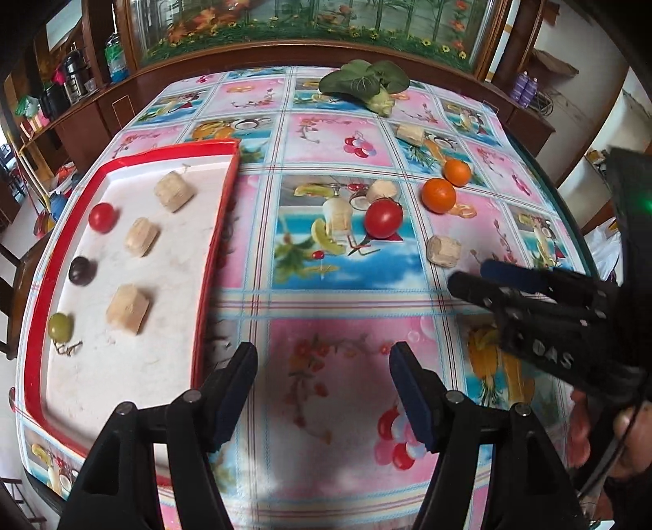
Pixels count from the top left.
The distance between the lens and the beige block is 18 cm.
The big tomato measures 3 cm across.
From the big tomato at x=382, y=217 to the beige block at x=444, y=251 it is 6 cm.
